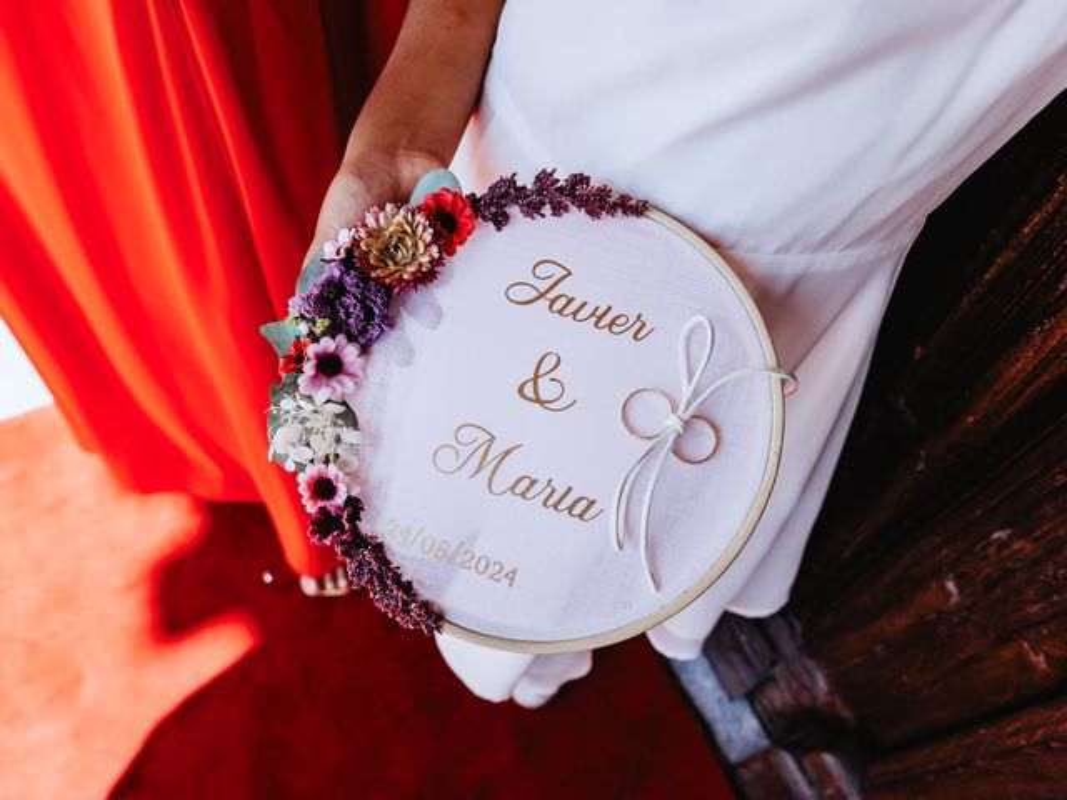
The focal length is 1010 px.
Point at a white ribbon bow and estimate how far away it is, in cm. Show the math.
Pixel: (672, 435)
Edge pixels: (616, 549), (712, 325)
Size in the image = √((712 − 616)² + (549 − 325)²) = 244 px
Physical size ≈ 9.4 cm
Distance = focal length × physical size ÷ size in the image = 1010 × 9.4 ÷ 244 = 38.9 cm
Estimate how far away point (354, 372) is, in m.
0.397
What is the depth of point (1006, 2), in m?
0.337
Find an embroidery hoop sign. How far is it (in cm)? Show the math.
Pixel: (562, 430)
Edge pixels: (455, 634), (679, 224)
Size in the image = √((679 − 455)² + (634 − 224)²) = 467 px
Physical size ≈ 18.4 cm
Distance = focal length × physical size ÷ size in the image = 1010 × 18.4 ÷ 467 = 39.8 cm
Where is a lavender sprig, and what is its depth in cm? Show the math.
Pixel: (552, 199)
Edge pixels: (469, 199), (644, 200)
Size in the image = √((644 − 469)² + (200 − 199)²) = 175 px
Physical size ≈ 7.2 cm
Distance = focal length × physical size ÷ size in the image = 1010 × 7.2 ÷ 175 = 41.6 cm
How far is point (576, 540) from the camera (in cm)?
39.3
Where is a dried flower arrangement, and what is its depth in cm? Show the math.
Pixel: (350, 334)
Edge pixels: (310, 537), (454, 177)
Size in the image = √((454 − 310)² + (537 − 177)²) = 388 px
Physical size ≈ 15.3 cm
Distance = focal length × physical size ÷ size in the image = 1010 × 15.3 ÷ 388 = 39.8 cm
